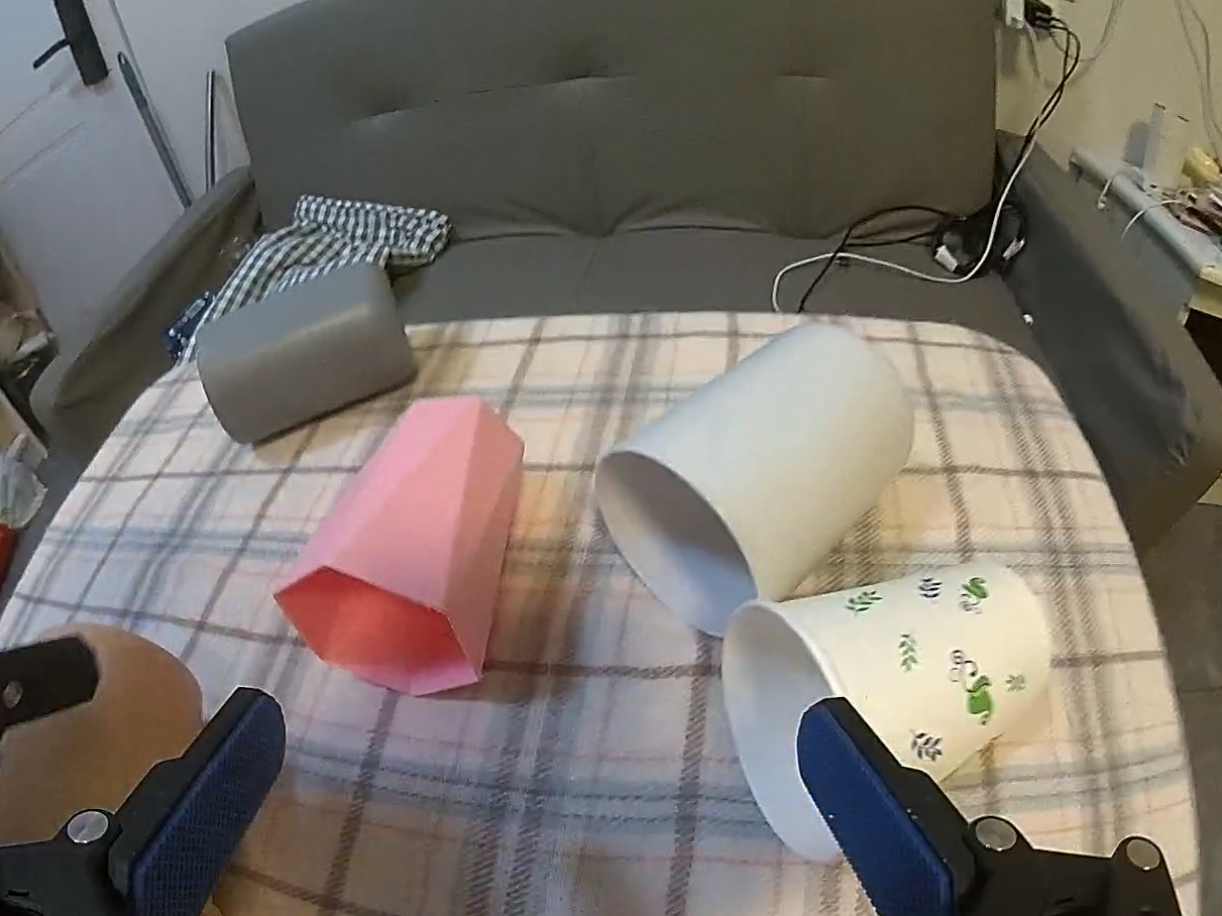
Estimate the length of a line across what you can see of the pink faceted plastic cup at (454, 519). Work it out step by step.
True size ≈ 10.7 cm
Endpoints: (351, 673), (515, 430)
Size in the image = √((515 - 351)² + (673 - 430)²) = 293 px
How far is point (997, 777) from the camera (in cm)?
14.7
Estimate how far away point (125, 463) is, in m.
0.33
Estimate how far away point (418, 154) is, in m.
0.80
